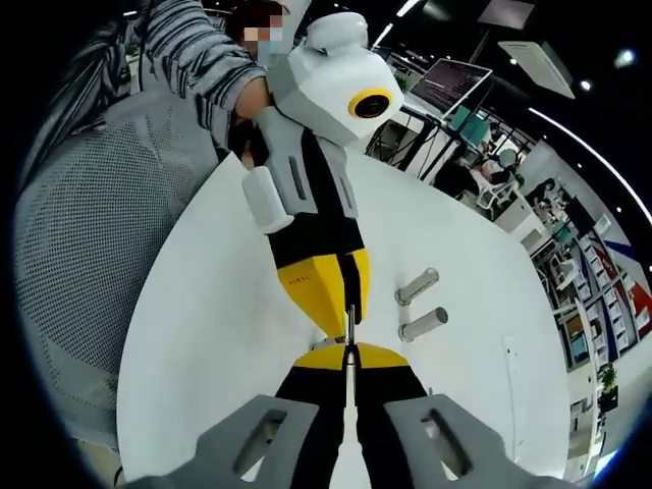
Tell me the distance between the camera and the surface at [307, 348].
1: 0.191 m
2: 0.329 m
3: 0.972 m
4: 0.566 m
1
how about the surface at [178, 287], is it farther than 0.09 m from the camera
1: No
2: Yes
2
Calculate the distance from the surface at [162, 239] to the surface at [288, 168].
1: 0.128 m
2: 0.231 m
2
Need to know how much deeper the surface at [433, 204] is than the surface at [288, 168].
1: 1.478 m
2: 0.768 m
3: 0.399 m
3
What's the z-distance of the surface at [162, 239] from the camera?
1: 0.210 m
2: 0.150 m
1
How far does the surface at [460, 125] lie from the point of view of this shot?
1: 1.309 m
2: 2.826 m
1
Distance from the surface at [178, 287] to the surface at [294, 356]?
1: 0.135 m
2: 0.236 m
3: 0.077 m
1
Find the depth of the surface at [294, 356].
1: 0.183 m
2: 0.276 m
1
